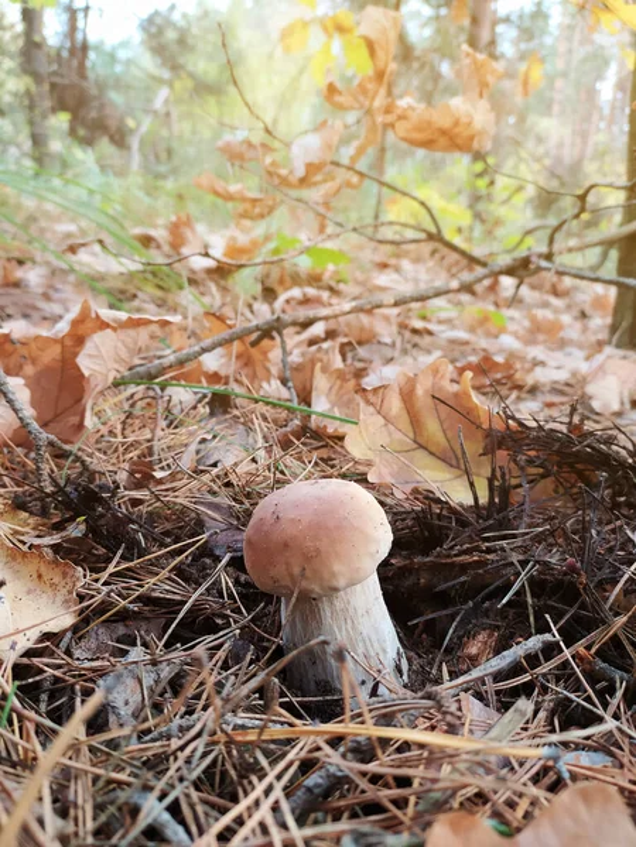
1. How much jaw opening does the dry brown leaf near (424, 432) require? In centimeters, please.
7
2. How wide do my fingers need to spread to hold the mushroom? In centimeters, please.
5
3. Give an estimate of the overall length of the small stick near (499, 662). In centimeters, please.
5
